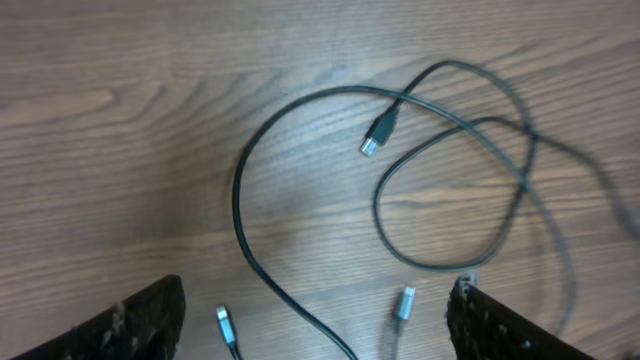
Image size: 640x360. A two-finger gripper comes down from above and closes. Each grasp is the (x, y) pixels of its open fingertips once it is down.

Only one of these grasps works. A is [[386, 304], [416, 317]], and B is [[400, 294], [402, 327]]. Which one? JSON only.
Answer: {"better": "A", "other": "slips"}

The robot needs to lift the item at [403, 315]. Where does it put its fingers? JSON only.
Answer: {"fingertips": [[385, 301], [417, 317]]}

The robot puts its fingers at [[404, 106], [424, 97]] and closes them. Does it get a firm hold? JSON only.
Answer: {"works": false, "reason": "slips"}

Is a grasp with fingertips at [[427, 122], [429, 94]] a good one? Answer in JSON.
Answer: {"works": true}

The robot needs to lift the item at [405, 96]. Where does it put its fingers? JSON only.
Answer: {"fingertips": [[409, 128], [424, 77]]}

